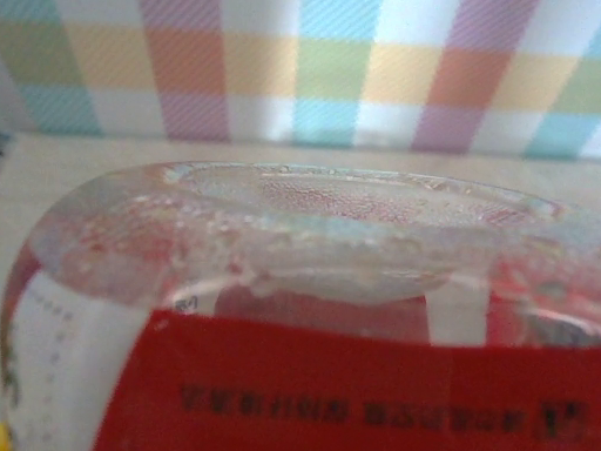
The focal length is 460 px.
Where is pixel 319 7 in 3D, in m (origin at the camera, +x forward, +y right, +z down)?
(0.504, 0.021, -0.239)

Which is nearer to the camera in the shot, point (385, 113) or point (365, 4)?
point (365, 4)

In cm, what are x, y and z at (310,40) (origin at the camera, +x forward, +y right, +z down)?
(53.6, 1.2, -21.5)

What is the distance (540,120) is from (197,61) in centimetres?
47.0

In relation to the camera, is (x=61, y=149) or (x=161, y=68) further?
(x=61, y=149)

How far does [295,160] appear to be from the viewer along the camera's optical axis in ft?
2.115

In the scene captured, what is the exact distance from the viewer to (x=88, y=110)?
616mm

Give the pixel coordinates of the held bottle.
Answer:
(346, 295)

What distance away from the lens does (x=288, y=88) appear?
23.21 inches

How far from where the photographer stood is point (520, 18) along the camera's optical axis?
51.3 centimetres

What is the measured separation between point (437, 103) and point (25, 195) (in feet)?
1.770

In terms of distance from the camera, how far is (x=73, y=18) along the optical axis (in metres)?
0.513

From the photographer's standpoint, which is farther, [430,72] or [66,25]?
[430,72]

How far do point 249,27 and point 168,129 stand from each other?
19.6 centimetres

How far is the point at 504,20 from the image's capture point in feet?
1.693

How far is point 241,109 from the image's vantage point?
24.30 inches

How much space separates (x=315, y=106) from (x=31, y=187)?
1.232ft

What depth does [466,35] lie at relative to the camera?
53.1 cm
